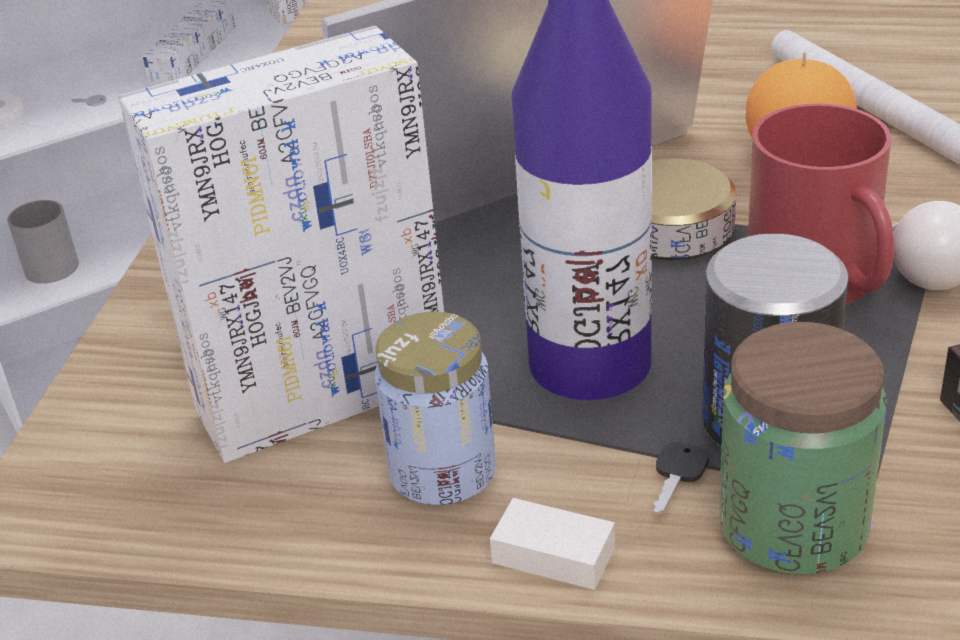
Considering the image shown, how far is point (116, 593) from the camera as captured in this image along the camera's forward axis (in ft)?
2.50

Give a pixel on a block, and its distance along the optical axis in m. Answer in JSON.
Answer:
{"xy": [553, 543], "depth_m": 0.723}

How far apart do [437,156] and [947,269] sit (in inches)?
13.60

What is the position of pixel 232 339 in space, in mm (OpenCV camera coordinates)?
(-137, 11, 773)

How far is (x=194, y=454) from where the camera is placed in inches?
32.61

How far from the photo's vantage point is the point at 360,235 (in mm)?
776

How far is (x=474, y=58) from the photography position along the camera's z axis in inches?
36.54

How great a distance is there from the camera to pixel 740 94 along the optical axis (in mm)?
1142

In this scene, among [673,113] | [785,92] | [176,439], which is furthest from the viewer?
[673,113]

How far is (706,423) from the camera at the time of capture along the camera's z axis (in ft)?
2.62

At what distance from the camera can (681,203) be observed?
3.094ft

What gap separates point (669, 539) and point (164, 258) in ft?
1.03

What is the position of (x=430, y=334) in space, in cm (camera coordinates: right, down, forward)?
(-2.6, 0.8, 74.6)

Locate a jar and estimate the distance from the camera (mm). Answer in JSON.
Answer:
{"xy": [435, 407], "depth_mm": 729}

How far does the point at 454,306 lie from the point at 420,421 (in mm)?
201

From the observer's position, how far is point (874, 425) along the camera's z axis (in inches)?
26.22

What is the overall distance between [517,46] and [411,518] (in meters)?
0.34

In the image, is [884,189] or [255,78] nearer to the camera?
[255,78]

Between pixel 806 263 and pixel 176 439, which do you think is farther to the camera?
pixel 176 439
